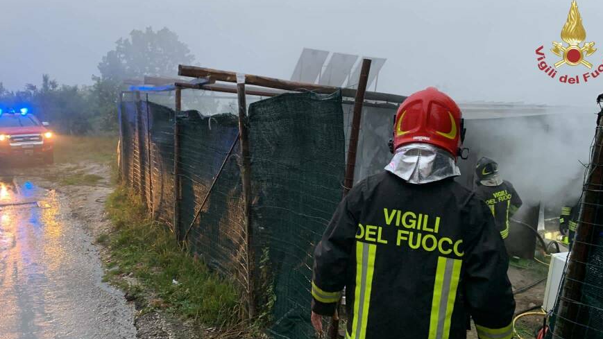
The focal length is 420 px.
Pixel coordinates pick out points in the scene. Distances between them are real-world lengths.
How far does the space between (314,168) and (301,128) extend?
0.38 m

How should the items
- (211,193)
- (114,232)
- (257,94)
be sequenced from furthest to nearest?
(114,232), (257,94), (211,193)

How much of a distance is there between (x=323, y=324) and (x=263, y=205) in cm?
128

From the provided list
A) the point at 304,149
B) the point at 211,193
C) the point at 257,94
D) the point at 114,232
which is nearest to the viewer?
the point at 304,149

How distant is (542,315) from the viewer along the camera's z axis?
4.92 metres

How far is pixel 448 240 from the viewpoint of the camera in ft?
5.56

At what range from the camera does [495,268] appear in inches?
64.4

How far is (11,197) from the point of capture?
33.9 feet

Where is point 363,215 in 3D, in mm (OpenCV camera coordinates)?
(264, 196, 1825)

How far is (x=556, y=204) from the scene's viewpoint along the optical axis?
7.48 m

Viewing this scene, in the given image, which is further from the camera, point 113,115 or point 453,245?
point 113,115

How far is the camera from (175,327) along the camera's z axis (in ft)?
13.4

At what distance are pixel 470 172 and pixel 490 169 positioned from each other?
231 cm

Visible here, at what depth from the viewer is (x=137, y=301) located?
4.68 metres

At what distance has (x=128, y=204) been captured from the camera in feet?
27.2

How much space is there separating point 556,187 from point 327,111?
5919 mm

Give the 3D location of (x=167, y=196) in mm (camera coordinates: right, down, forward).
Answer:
(-2048, 414, 6433)

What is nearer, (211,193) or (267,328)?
(267,328)

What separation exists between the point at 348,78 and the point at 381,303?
7.89 meters

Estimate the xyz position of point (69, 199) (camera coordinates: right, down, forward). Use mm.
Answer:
(-5726, 735, 10292)

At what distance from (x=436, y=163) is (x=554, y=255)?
3048mm

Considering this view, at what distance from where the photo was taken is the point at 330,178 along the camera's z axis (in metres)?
3.00

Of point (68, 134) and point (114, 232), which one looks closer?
point (114, 232)
